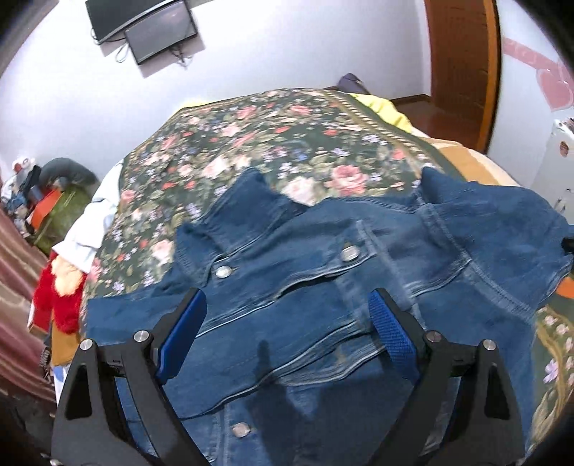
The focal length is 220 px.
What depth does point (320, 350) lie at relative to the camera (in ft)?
0.515

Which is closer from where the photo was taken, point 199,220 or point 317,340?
point 317,340

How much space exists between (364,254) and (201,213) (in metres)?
0.281

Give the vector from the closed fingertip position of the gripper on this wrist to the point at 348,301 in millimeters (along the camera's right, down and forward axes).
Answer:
(47, 19, 28)

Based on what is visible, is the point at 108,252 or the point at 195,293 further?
the point at 108,252

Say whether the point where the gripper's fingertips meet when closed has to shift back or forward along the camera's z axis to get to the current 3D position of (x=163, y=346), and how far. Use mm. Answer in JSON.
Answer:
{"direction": "back", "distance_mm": 67}

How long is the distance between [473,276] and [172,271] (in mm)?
363

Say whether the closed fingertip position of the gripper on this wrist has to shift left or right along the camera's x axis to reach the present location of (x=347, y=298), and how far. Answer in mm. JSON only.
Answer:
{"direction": "right", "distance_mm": 47}

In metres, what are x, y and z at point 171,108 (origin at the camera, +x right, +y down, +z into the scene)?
(-0.749, -0.791, 1.119)

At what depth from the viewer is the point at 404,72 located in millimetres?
1389

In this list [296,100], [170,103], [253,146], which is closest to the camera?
[253,146]

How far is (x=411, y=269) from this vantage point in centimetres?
17.1

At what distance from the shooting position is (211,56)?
3.218ft

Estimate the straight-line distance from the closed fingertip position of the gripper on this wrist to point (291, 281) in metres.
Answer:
0.081

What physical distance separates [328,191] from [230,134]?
1.341 ft

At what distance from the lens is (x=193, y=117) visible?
59.2cm

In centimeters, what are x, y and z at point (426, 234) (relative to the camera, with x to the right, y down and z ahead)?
(12.5, 0.3, 17.1)

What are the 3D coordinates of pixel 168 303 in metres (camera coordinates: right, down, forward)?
(-0.165, 0.099, 0.261)

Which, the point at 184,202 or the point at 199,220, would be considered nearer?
the point at 199,220

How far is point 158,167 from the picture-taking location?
518 mm

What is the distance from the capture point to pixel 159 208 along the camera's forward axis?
15.42 inches

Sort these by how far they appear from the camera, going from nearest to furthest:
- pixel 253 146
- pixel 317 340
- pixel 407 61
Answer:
pixel 317 340 → pixel 253 146 → pixel 407 61

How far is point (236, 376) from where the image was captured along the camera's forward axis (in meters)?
0.178

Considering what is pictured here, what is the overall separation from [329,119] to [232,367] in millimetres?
463

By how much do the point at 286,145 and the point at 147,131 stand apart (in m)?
1.334

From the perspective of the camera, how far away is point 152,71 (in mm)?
885

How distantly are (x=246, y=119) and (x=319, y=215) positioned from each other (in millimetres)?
473
